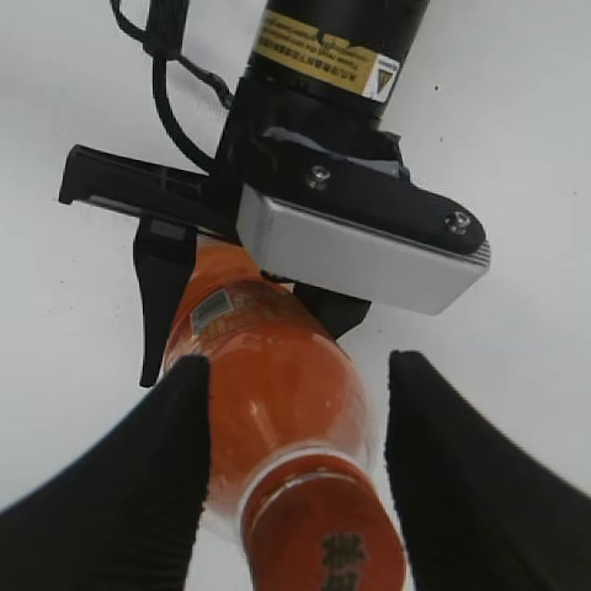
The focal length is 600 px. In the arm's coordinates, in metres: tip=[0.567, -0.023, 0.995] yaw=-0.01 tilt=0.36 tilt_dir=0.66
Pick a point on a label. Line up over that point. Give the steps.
Label: at (326, 58)
Going straight down, the gripper lands at: (277, 364)
Gap right in the picture ≈ 0.034 m
Gap up in the picture ≈ 0.077 m
Picture right, in the arm's axes = (cos(yaw), sin(yaw)) = (cos(-0.01), sin(-0.01)) = (1.000, -0.010)
Picture up, in the arm's axes = (-sin(yaw), cos(yaw)) = (0.010, 1.000)
Move = gap right · picture right + gap up · picture up = 0.034 · (1.000, -0.010) + 0.077 · (0.010, 1.000) = (0.035, 0.077) m
New position = tip + move = (0.567, -0.023) + (0.035, 0.077) = (0.602, 0.054) m
Distance to move = √(0.035² + 0.077²) = 0.085 m
Lined up before moving (within 0.02 m)? 0.085 ≥ 0.02, so no
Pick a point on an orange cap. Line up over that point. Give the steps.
Orange cap: at (321, 532)
Going straight down, the gripper lands at: (277, 364)
Gap right in the picture ≈ -0.004 m
Gap up in the picture ≈ -0.014 m
Picture right, in the arm's axes = (cos(yaw), sin(yaw)) = (cos(-0.01), sin(-0.01)) = (1.000, -0.010)
Picture up, in the arm's axes = (-sin(yaw), cos(yaw)) = (0.010, 1.000)
Move = gap right · picture right + gap up · picture up = -0.004 · (1.000, -0.010) + (-0.014) · (0.010, 1.000) = (-0.004, -0.014) m
New position = tip + move = (0.567, -0.023) + (-0.004, -0.014) = (0.563, -0.037) m
Distance to move = √((-0.004)² + (-0.014)²) = 0.015 m
Lined up before moving (within 0.02 m)? 0.015 < 0.02, so yes
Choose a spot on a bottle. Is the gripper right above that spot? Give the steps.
Bottle: at (291, 489)
Going straight down, the gripper lands at: (277, 364)
Gap right in the picture ≈ -0.007 m (as if seen from straight overhead; perspective puts the point's pixel right of the landing spot)
Gap up in the picture ≈ -0.009 m
Picture right, in the arm's axes = (cos(yaw), sin(yaw)) = (cos(-0.01), sin(-0.01)) = (1.000, -0.010)
Picture up, in the arm's axes = (-sin(yaw), cos(yaw)) = (0.010, 1.000)
Move = gap right · picture right + gap up · picture up = -0.007 · (1.000, -0.010) + (-0.009) · (0.010, 1.000) = (-0.007, -0.009) m
New position = tip + move = (0.567, -0.023) + (-0.007, -0.009) = (0.560, -0.032) m
Distance to move = √((-0.007)² + (-0.009)²) = 0.011 m
Lined up (within 0.02 m)? 0.011 < 0.02, so yes
